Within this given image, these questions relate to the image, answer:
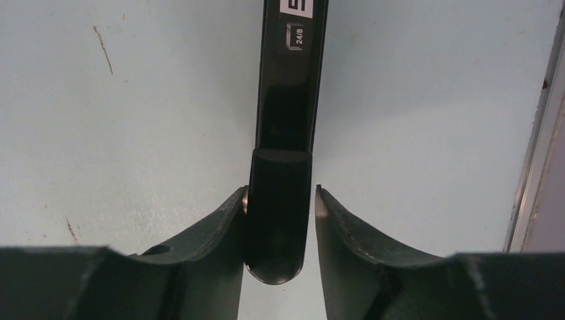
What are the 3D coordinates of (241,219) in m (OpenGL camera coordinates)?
(-0.016, -0.023, -0.109)

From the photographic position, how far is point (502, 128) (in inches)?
6.78

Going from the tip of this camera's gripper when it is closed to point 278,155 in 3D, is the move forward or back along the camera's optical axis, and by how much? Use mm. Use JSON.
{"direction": "back", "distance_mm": 29}

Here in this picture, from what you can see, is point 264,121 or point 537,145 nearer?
point 264,121

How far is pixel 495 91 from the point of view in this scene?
0.536 feet

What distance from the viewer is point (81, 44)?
160 millimetres

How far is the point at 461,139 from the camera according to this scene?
0.577ft

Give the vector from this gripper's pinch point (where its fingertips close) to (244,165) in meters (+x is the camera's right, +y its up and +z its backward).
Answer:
(-0.024, 0.013, -0.038)

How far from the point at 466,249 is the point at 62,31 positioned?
29.6 centimetres

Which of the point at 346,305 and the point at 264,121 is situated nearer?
the point at 346,305

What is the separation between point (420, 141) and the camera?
17.7 centimetres

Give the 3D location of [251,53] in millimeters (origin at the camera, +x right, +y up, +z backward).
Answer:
(-19, 59, -159)

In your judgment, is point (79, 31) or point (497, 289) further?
point (79, 31)

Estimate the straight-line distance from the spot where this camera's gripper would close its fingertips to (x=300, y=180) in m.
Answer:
0.031

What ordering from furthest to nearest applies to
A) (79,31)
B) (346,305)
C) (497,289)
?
(79,31)
(346,305)
(497,289)

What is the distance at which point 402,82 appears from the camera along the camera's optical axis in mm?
163

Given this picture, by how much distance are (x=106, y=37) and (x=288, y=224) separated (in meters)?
0.143

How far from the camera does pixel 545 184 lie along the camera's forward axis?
0.621 feet

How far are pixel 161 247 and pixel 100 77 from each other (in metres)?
0.138

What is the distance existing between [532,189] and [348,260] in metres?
0.193

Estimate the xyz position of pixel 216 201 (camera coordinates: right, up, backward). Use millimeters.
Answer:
(-48, -29, -200)

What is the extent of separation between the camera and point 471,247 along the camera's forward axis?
209 millimetres

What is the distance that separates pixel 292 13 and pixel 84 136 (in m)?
0.155

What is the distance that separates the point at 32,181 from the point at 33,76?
0.247 feet

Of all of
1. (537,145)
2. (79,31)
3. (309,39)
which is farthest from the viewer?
(537,145)

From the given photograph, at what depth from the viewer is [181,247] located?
7.5 cm

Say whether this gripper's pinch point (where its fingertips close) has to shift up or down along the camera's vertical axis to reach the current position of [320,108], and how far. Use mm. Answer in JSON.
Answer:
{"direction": "up", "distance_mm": 48}
